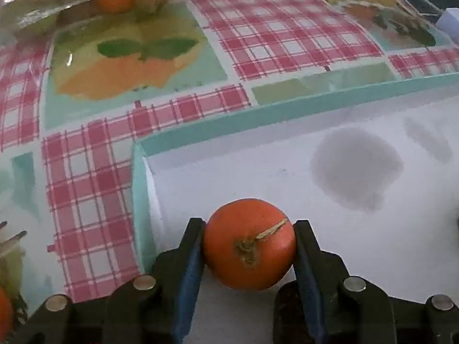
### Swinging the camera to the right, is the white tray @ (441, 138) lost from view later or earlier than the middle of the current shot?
Later

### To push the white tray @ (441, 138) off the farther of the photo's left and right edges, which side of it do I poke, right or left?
Right

